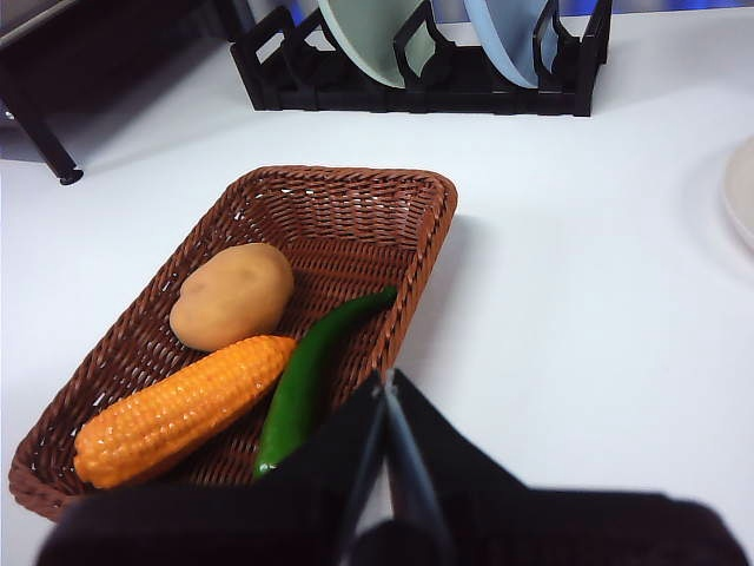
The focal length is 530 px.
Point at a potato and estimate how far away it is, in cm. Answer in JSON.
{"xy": [231, 296], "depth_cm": 34.9}
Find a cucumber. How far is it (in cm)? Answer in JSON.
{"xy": [310, 374], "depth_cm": 31.7}
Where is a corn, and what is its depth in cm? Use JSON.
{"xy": [177, 409], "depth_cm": 30.7}
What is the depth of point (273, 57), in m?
0.668
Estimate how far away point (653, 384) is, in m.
0.318
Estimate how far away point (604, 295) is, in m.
0.370
